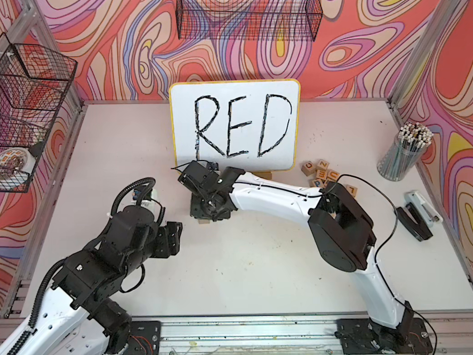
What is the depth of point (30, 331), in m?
0.454
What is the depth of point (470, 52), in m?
0.867
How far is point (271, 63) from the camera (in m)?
1.150
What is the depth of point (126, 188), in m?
0.545
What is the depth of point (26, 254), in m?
0.918
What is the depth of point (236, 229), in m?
0.917
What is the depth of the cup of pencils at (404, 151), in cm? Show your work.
Edge pixels: (386, 178), (423, 124)
Physical size: about 19.6 cm
Size in the image = sqrt((423 - 386)^2 + (178 - 124)^2) = 65 px
Focal length: about 330 px
Depth = focal length * physical size / size in the image = 330 * 19.6 / 65 = 99.5 cm
